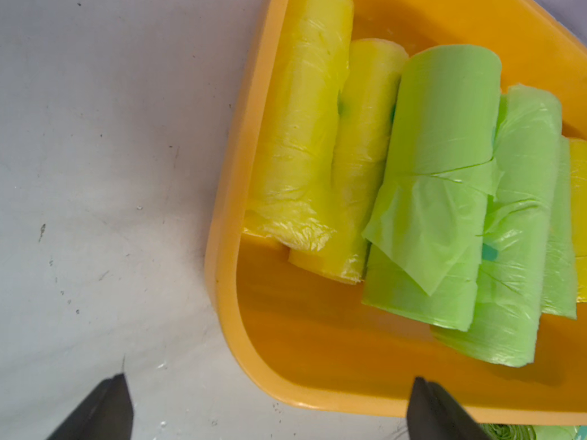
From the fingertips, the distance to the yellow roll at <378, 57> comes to 7 inches.
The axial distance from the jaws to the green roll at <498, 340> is 3 inches.
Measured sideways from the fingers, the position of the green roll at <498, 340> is 4 inches right.
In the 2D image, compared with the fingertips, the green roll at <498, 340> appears higher.
